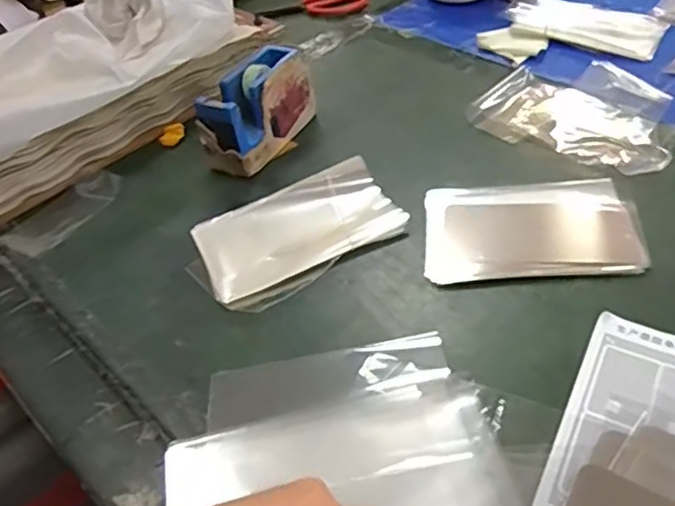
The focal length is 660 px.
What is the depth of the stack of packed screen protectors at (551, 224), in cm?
55.5
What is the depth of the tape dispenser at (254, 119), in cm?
68.0
